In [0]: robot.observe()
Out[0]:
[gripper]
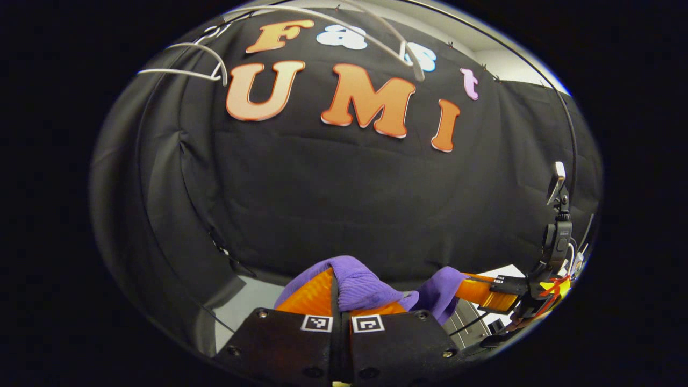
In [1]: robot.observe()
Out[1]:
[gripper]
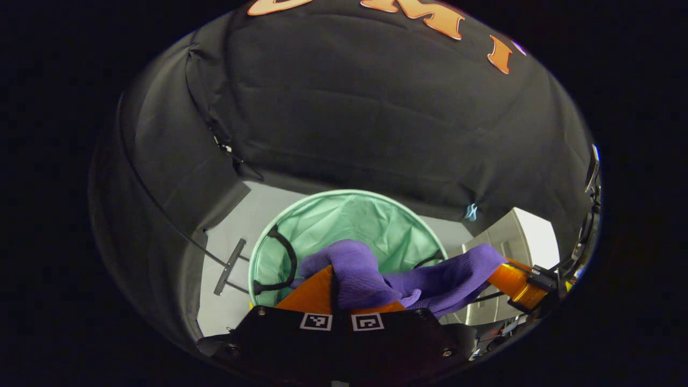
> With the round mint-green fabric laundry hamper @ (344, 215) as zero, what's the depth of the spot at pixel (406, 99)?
82 mm
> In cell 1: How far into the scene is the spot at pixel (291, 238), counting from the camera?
289 mm
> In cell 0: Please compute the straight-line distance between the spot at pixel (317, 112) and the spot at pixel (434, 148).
497 mm
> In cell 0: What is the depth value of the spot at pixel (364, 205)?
696 mm
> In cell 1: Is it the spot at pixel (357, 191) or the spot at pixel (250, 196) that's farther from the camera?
The spot at pixel (250, 196)
